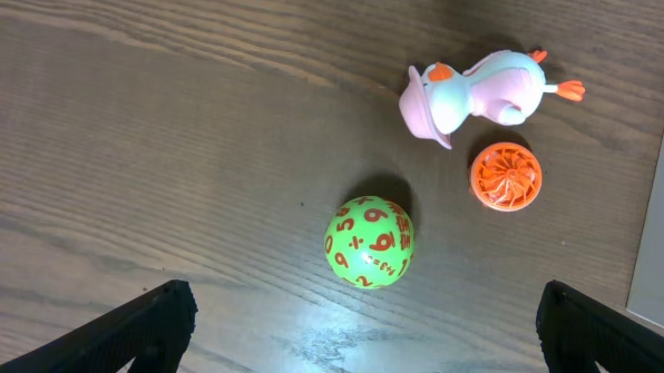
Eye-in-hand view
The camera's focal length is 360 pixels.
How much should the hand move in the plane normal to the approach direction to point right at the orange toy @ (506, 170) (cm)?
Move the gripper 11.0cm to the right and 4.5cm down.
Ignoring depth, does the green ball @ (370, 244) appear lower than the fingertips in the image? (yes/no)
No.
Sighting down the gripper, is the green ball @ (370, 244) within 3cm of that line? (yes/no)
no
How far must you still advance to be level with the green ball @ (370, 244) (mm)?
Close to 120mm.
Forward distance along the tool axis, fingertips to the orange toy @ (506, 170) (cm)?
About 17.3cm, forward only.
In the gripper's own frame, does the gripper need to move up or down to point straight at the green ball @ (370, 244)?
The gripper should go down.
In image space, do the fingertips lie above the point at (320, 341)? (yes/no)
Yes.
